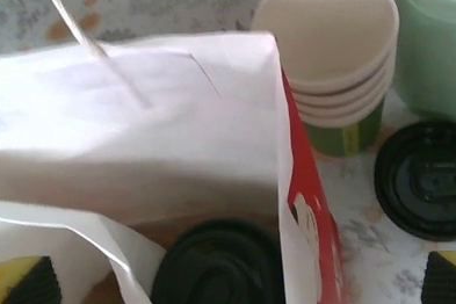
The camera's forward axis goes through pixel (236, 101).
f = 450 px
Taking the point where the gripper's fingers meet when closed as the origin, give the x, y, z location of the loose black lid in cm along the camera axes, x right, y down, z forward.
15.3, 2.3, 25.0

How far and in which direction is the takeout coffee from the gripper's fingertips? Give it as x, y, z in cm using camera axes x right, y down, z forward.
-1.2, 7.0, 15.3

